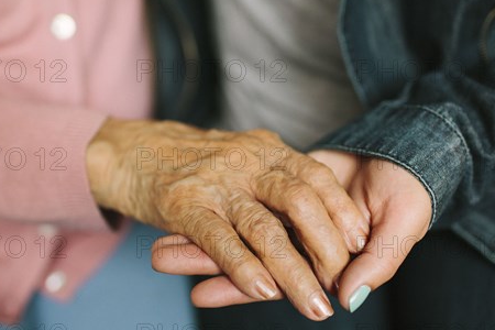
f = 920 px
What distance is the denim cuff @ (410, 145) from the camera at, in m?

approx. 0.529 meters

